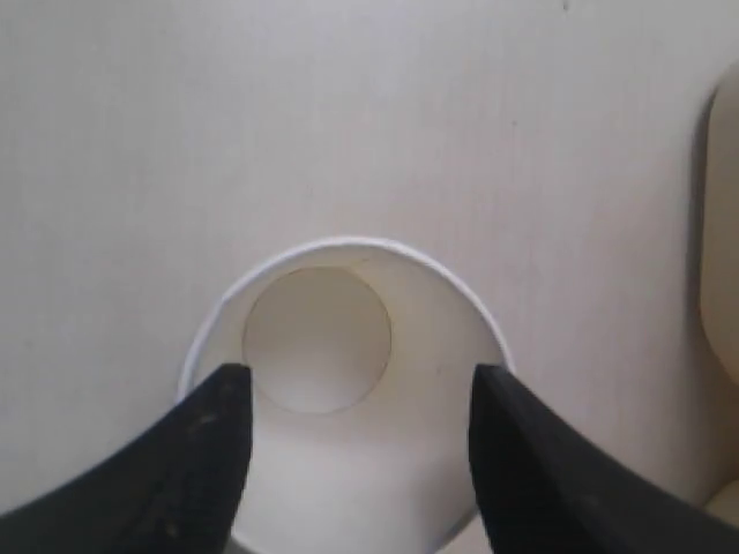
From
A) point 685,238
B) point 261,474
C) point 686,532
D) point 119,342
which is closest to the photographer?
point 686,532

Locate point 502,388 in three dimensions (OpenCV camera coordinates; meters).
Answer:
(0.025, 0.025, 0.105)

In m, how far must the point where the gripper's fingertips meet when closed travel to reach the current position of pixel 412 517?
0.033

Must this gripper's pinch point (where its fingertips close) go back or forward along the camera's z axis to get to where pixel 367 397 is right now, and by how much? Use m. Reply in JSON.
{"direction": "forward", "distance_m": 0.085}

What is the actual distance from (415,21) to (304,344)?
0.127 meters

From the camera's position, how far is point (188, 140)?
196 millimetres

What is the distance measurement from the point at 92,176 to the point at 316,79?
8.3 cm

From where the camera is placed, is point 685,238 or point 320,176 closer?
point 320,176

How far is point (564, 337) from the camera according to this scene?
224mm

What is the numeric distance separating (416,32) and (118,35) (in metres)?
0.104

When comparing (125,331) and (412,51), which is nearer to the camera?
(125,331)

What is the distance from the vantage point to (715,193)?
0.232 metres

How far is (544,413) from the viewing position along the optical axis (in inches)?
3.81

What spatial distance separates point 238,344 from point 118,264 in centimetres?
4.8

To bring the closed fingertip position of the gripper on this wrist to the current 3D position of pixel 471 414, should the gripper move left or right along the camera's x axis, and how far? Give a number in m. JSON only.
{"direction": "right", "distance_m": 0.022}

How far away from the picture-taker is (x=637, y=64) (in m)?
0.234

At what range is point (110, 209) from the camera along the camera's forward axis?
0.191 meters

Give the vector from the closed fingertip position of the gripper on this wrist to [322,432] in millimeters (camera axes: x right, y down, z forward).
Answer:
(-14, 27, 66)

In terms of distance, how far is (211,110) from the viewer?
198 millimetres

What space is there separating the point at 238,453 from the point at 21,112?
0.474ft

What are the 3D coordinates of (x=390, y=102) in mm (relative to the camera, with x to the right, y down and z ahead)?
(9, -56, 211)

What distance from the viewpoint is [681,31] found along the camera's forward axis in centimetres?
23.8

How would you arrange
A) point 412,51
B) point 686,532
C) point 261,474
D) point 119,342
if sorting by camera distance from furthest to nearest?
point 412,51
point 119,342
point 261,474
point 686,532

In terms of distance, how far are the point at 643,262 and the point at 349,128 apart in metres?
0.131

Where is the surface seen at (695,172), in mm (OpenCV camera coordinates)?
(136, -33, 238)

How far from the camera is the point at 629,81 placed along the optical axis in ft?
0.763
